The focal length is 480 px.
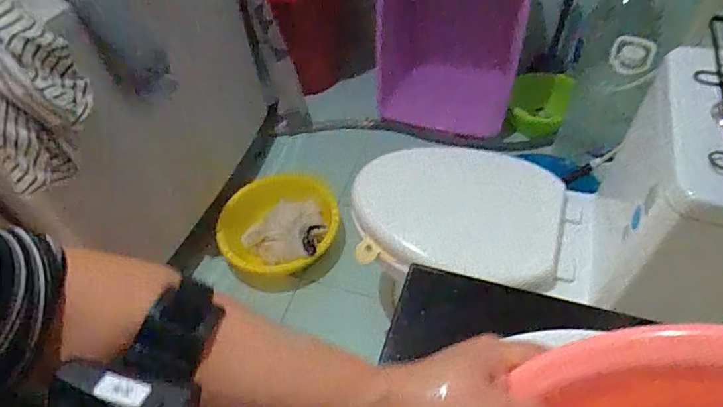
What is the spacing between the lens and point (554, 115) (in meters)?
1.784

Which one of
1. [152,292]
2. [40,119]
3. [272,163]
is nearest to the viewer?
[152,292]

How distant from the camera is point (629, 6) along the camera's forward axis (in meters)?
1.659

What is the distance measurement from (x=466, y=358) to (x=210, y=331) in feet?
0.494

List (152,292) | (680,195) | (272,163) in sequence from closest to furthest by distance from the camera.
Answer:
(152,292), (680,195), (272,163)

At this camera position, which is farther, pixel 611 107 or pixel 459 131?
pixel 459 131

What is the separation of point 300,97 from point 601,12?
3.558 ft

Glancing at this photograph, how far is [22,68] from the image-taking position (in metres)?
0.746

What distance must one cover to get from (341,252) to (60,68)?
2.607 feet

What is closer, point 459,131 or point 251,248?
point 251,248

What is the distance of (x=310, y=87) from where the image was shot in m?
1.772

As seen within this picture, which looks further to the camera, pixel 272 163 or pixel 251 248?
pixel 272 163

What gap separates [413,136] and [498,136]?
31.9cm

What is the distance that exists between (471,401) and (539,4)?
1.576m

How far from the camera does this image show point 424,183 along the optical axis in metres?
1.323

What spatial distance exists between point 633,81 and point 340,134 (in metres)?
0.994

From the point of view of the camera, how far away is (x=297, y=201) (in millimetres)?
1411

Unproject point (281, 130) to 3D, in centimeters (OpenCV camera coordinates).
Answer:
(-30.3, -27.8, 182.6)

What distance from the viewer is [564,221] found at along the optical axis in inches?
40.97

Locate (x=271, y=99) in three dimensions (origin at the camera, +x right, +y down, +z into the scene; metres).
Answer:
(-0.306, -0.356, 1.641)

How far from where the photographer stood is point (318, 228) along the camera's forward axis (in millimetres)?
1370

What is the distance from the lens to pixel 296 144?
1944mm

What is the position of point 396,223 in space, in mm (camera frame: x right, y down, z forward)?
(99, 57, 1365)
